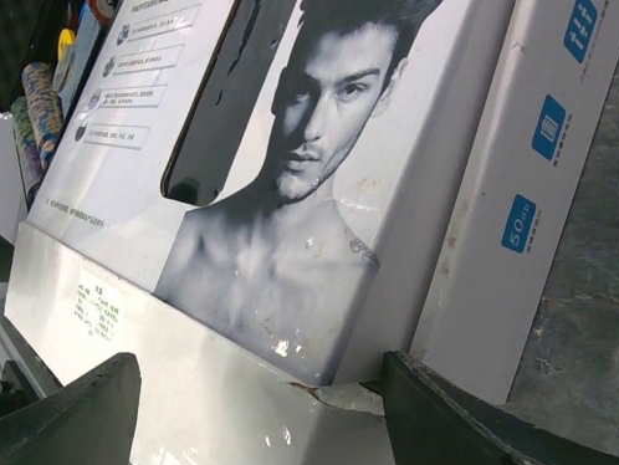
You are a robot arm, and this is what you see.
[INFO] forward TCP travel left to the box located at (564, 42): 7.1 cm.
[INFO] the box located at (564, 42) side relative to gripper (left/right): Right.
